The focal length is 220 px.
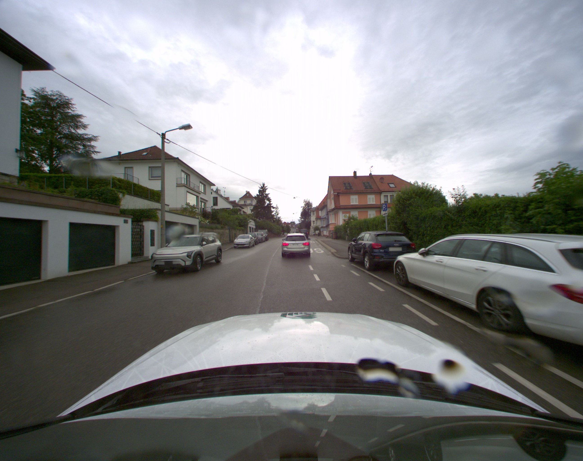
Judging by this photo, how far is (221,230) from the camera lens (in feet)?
88.6

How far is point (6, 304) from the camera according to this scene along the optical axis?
5.22 meters

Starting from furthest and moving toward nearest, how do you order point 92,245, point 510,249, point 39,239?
1. point 92,245
2. point 39,239
3. point 510,249

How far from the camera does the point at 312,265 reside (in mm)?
9931

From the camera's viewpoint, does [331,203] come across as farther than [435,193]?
Yes

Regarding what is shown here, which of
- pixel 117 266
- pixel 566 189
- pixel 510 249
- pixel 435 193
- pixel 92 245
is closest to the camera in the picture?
pixel 510 249

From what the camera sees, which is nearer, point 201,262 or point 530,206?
point 530,206

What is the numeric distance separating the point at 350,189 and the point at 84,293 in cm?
4183

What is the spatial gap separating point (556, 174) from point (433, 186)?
584 cm

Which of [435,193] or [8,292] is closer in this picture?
[8,292]

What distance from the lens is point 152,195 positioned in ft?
63.0

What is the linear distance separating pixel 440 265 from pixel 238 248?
61.3ft

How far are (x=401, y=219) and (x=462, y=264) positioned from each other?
9806 millimetres

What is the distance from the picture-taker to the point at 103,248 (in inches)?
407

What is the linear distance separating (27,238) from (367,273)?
11.6 metres

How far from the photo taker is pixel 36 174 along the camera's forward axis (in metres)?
14.5

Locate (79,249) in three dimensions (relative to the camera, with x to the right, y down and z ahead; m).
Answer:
(-9.04, 0.82, 9.14)

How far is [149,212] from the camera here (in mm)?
14031

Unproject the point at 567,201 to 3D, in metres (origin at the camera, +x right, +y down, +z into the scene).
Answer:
(6.60, -0.66, 5.28)

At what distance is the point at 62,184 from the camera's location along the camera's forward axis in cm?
1450

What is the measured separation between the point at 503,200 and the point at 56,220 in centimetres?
1559

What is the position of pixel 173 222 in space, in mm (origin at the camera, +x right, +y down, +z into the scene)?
(-9351, -491, 16682)

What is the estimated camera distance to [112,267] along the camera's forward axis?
10.1 m
